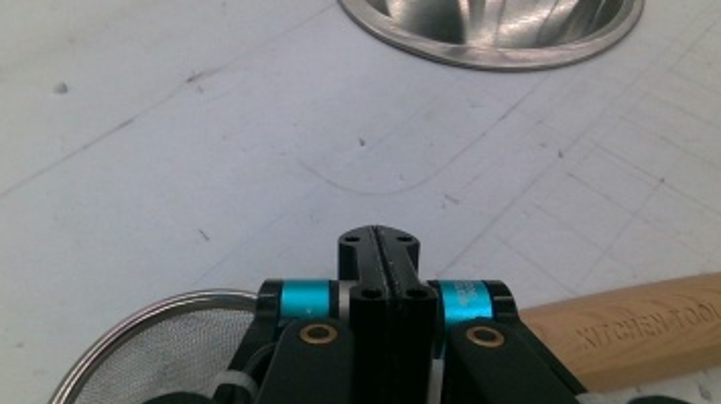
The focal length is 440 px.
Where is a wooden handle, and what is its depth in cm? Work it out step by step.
Pixel: (642, 333)
Edges: (639, 287), (658, 379)
Span in the image = sqrt((658 - 639)^2 + (379 - 287)^2) = 94 px
True span: about 2.4 cm
Depth = focal length * true span / span in the image = 440 * 2.4 / 94 = 11.2 cm
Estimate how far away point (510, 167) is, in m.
0.15
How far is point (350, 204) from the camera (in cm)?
14.7
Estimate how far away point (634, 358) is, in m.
0.10
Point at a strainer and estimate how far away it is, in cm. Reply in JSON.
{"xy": [165, 352], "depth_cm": 10.2}
